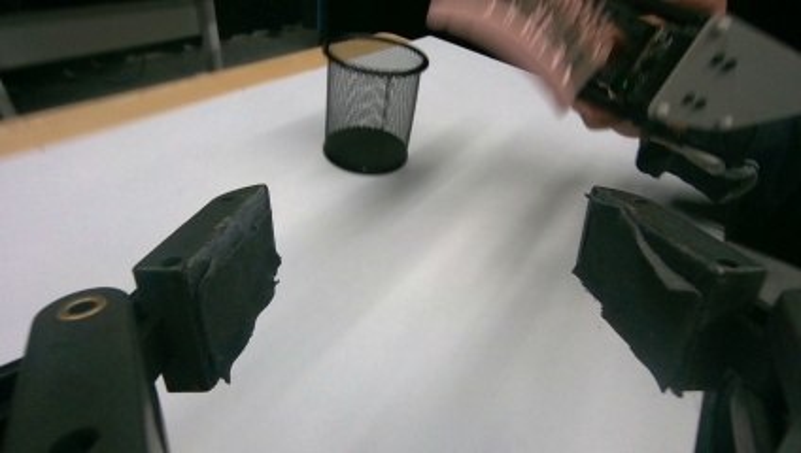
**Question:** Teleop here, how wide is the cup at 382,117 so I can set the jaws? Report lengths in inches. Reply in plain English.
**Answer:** The span of the cup at 382,117 from edge to edge is 3.0 in.

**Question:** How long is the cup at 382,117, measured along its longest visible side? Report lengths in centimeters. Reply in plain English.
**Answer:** Taking its longest dimension, the cup at 382,117 measures about 12.6 cm.

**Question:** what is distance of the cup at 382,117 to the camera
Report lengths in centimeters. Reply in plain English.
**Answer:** From the lens, the cup at 382,117 is about 34.8 cm away.

